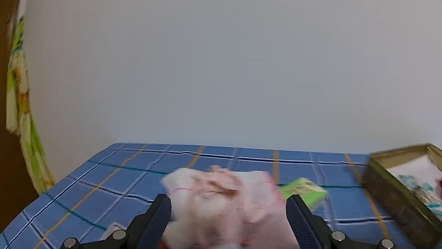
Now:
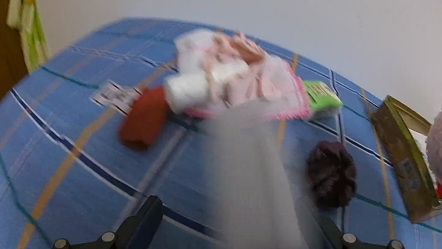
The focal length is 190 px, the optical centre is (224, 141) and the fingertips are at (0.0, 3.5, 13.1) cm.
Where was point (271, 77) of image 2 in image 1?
[251, 200]
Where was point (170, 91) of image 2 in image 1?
[166, 240]
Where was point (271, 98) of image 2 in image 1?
[255, 220]
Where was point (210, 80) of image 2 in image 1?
[196, 223]
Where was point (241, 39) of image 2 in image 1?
[217, 178]
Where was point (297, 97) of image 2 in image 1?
[279, 208]
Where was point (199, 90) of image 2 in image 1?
[188, 236]
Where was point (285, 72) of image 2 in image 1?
[264, 187]
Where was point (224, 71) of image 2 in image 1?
[207, 211]
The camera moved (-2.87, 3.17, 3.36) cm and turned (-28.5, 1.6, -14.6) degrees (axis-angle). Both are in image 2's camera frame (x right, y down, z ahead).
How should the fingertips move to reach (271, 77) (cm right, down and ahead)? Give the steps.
Match in image 1: (251, 200)
Lens distortion: too large to triangulate
Depth: about 19.3 cm
Right of the camera: about 5.0 cm
Down from the camera: about -6.9 cm
From the fingertips = (right, down, depth) - fingertips = (5.0, -6.9, 19.3) - (0.0, 3.5, 13.1) = (5.0, -10.4, 6.2) cm
If I closed now, would that point be between the fingertips? no
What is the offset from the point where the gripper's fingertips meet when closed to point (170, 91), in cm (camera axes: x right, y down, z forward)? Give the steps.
Match in image 1: (166, 240)
Lens distortion: too large to triangulate
Depth: about 14.8 cm
Right of the camera: about -4.5 cm
Down from the camera: about -4.1 cm
From the fingertips = (right, down, depth) - fingertips = (-4.5, -4.1, 14.8) - (0.0, 3.5, 13.1) = (-4.5, -7.6, 1.7) cm
If I closed now, would that point be between the fingertips? no
